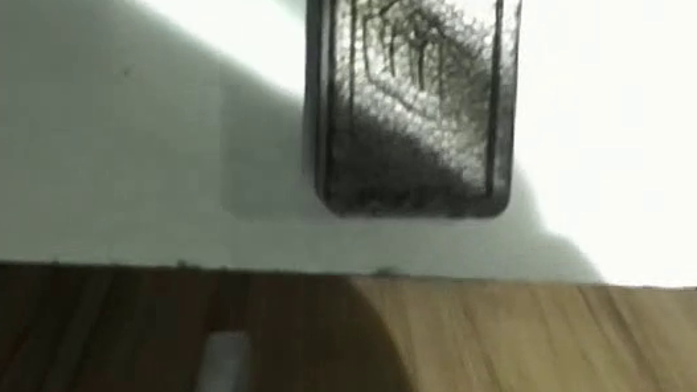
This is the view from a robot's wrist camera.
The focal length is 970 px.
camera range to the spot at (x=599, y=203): 28.3 cm
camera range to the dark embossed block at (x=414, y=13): 26.3 cm
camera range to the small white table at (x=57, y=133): 28.0 cm
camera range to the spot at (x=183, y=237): 28.1 cm
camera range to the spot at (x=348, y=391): 53.3 cm
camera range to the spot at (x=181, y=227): 28.1 cm
